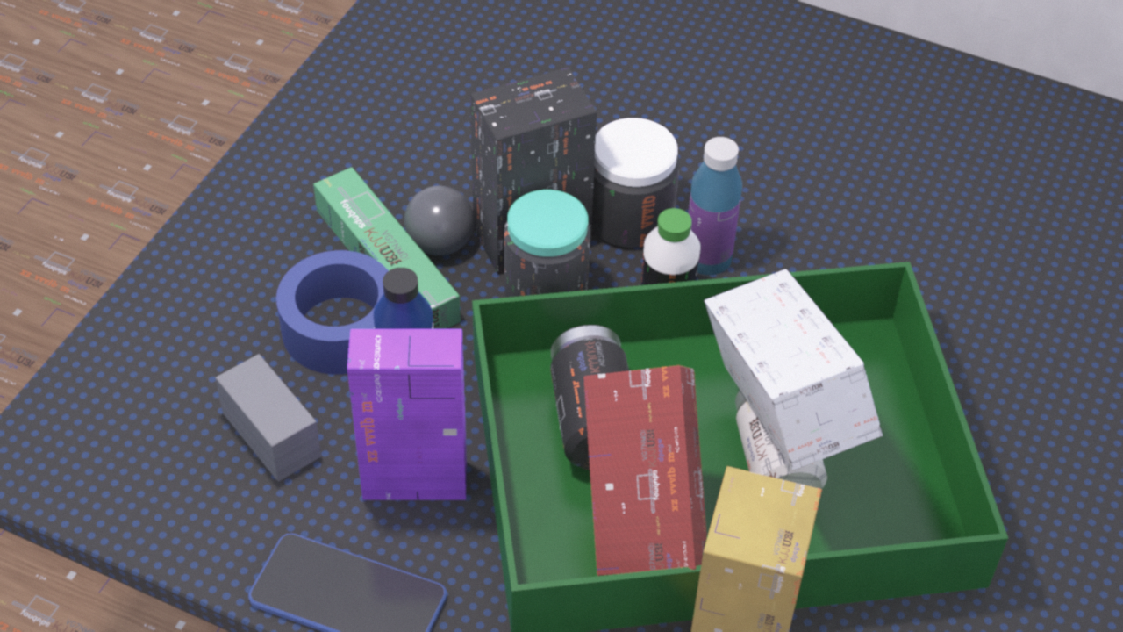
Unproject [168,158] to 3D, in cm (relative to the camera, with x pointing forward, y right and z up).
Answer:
(270.3, -61.4, 24.6)

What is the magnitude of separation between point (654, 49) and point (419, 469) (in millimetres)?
631

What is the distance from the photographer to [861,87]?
184.2cm

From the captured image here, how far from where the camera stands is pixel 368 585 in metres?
1.424

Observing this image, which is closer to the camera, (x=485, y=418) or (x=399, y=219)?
(x=485, y=418)

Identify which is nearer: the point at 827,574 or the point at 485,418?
the point at 827,574

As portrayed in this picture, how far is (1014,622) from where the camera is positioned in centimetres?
142.4

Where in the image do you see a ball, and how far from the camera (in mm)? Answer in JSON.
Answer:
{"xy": [439, 220], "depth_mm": 1624}

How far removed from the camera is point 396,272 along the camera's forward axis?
1.468 metres

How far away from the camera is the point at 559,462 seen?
4.970 feet

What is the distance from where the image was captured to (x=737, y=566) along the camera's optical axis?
1.204 meters

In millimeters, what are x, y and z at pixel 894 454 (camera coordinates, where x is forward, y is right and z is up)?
(1528, 294, -122)

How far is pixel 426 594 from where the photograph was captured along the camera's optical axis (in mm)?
1420

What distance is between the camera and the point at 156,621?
2173 mm

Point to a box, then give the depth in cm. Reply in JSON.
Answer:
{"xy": [529, 149], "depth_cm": 154.8}

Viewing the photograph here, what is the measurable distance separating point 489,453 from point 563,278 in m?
0.183

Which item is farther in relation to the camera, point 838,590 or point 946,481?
point 946,481

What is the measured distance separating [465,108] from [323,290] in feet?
0.968

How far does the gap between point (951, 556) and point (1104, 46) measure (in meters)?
0.669
